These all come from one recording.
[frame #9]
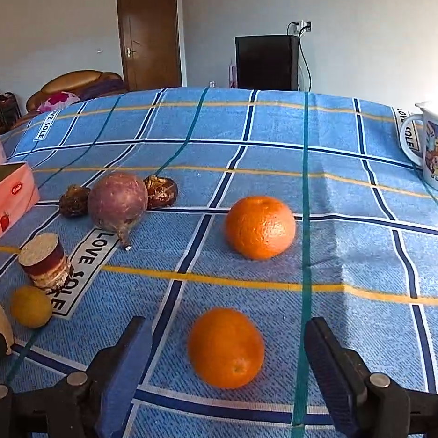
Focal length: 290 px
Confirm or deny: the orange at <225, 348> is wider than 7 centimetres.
no

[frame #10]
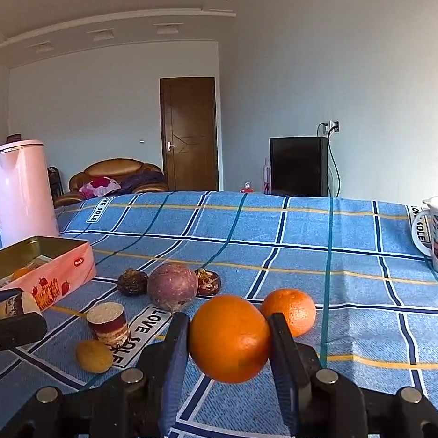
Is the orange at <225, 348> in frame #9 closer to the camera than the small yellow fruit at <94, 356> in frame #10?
yes

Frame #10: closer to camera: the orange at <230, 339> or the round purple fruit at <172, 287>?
the orange

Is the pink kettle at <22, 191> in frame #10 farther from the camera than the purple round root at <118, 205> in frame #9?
yes

